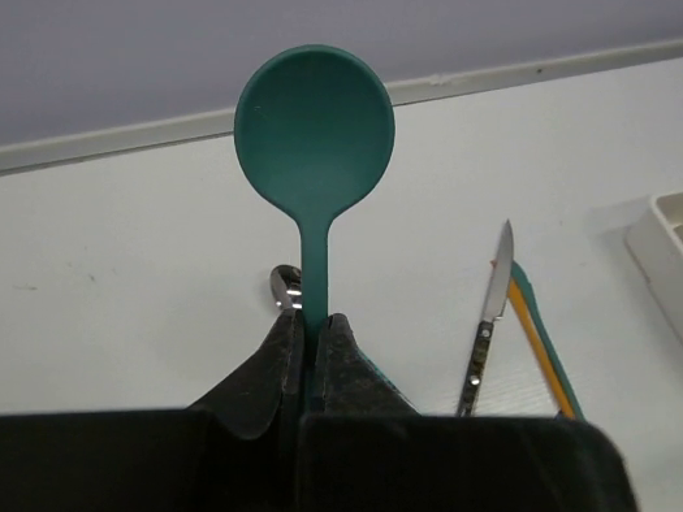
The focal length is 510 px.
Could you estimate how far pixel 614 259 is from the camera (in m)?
0.52

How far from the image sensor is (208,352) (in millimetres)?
431

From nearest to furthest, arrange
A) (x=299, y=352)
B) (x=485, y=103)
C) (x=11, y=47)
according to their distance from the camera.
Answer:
(x=299, y=352)
(x=11, y=47)
(x=485, y=103)

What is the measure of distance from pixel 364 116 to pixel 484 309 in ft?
1.22

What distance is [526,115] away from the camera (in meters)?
0.60

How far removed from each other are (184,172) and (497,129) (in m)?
0.35

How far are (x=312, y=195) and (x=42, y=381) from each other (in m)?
0.38

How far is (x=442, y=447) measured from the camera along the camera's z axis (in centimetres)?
3.2

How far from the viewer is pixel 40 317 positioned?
17.01 inches

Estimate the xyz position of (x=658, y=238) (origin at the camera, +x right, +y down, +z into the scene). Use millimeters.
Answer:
(298, -16, 476)

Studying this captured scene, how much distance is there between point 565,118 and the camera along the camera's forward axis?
60.5 cm

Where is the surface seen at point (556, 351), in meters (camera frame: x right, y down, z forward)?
(0.195, 0.087, 0.461)

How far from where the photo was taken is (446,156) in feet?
1.84

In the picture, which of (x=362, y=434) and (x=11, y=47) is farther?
(x=11, y=47)

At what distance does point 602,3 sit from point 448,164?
11.37 inches

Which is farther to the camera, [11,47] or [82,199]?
[82,199]

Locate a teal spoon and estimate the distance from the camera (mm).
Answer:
(312, 126), 136 mm

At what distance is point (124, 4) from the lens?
43.7 cm
